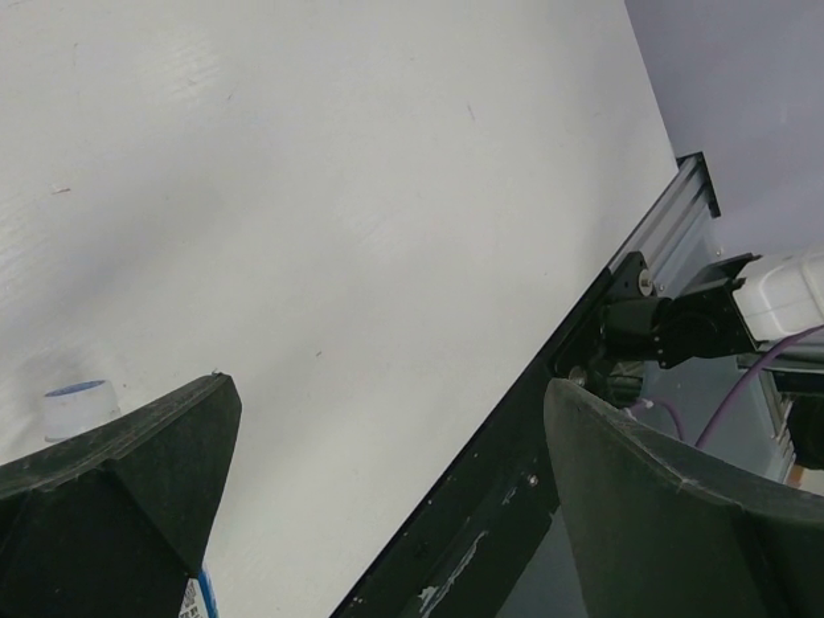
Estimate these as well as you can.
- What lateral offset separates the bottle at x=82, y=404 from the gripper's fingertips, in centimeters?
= left: 13.8
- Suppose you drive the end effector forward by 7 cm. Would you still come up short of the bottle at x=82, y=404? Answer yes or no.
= No
